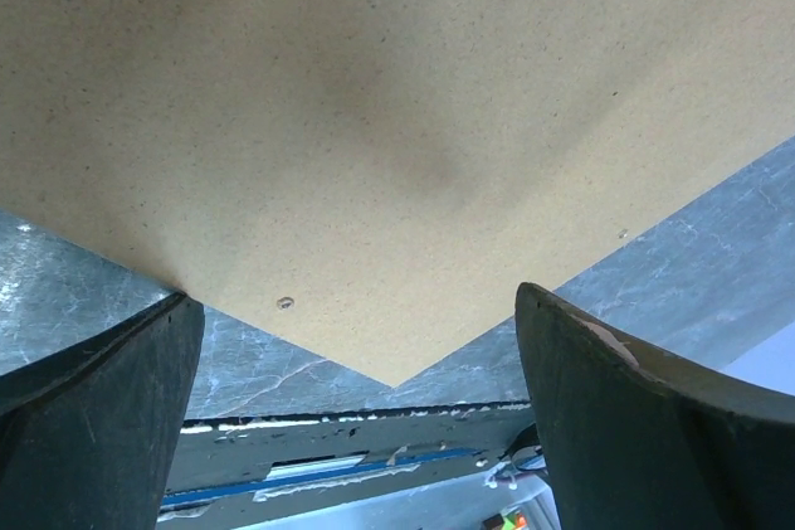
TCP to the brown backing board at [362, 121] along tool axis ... 1.7 centimetres.
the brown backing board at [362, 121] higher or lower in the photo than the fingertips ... Higher.
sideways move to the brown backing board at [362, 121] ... Right by 0.2 centimetres.
